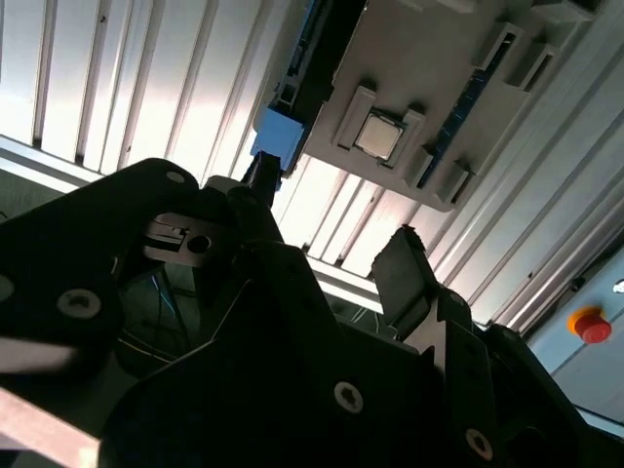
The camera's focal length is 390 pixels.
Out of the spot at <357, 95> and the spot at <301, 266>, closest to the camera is the spot at <301, 266>.
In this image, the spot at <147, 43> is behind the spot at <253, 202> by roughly 211 millimetres.
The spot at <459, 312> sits 112 millimetres from the camera.
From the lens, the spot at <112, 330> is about 61 millimetres away.
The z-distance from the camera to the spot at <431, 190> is 368 millimetres.
